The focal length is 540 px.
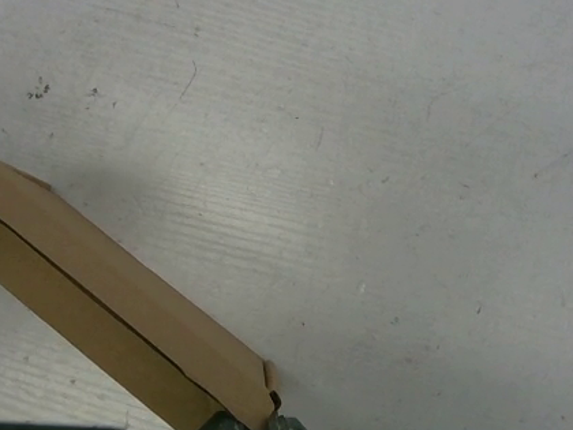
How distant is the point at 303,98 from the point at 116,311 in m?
0.14

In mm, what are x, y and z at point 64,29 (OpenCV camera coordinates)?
(-106, -89, 248)

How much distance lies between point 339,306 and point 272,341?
0.03 metres

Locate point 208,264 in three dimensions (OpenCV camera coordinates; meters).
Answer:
(-0.035, 0.022, 0.238)

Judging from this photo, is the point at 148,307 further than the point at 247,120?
No

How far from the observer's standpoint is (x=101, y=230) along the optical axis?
23.7 cm

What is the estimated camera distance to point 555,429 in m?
0.24

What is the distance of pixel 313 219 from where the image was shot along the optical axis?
9.57 inches

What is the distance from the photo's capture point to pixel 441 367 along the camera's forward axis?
238mm

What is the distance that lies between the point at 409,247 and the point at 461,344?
0.05m

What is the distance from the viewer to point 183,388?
0.16 m

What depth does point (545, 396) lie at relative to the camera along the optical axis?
23.9cm

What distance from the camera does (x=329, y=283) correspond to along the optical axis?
240mm

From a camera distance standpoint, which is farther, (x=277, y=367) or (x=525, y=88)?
(x=525, y=88)

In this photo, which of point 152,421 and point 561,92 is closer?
point 152,421

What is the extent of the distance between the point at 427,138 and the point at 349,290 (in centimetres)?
7.8

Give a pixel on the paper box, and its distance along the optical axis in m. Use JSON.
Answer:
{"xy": [79, 281], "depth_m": 0.160}

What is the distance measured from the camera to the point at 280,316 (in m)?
0.24
